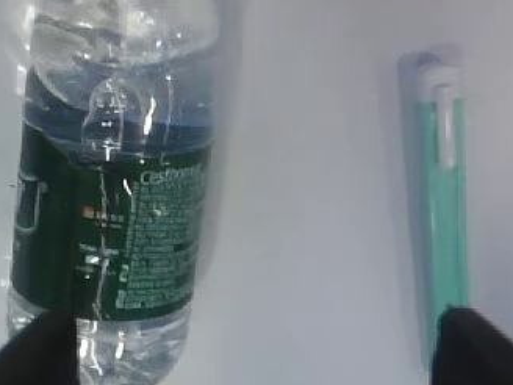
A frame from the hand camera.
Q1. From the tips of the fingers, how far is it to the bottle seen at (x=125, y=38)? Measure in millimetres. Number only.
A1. 126

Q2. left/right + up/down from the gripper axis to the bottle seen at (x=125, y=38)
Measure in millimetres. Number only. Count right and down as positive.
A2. -37, -27

